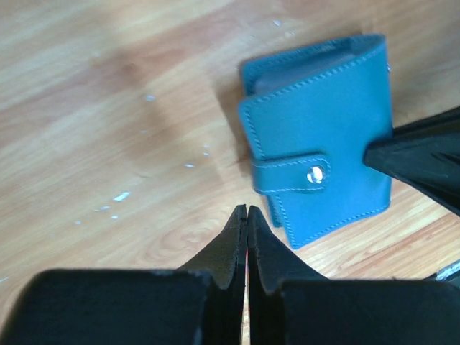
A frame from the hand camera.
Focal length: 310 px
For the card holder at pixel <315, 111>, what's the left/right correction for the gripper?
1. left by 3.3 centimetres
2. right by 3.3 centimetres
2
how much further forward from fingertips to the card holder at pixel <315, 111>
1. 7.0 centimetres
2. 23.7 centimetres
3. 3.8 centimetres
4. 12.9 centimetres
3
